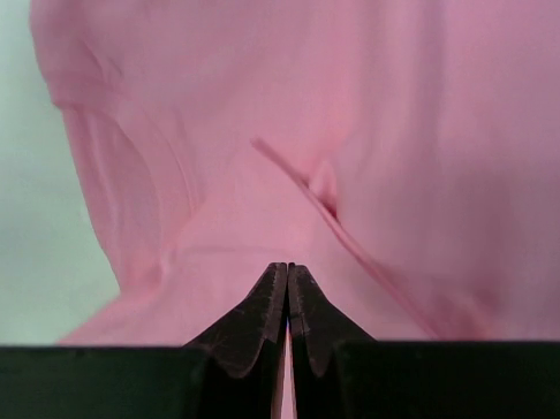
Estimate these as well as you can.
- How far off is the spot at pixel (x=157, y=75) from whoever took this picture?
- Approx. 25.5 centimeters
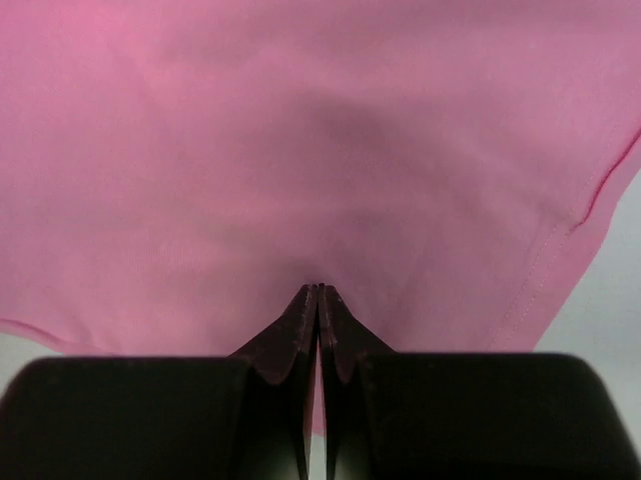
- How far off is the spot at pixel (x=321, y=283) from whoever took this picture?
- Approx. 14.8 centimeters
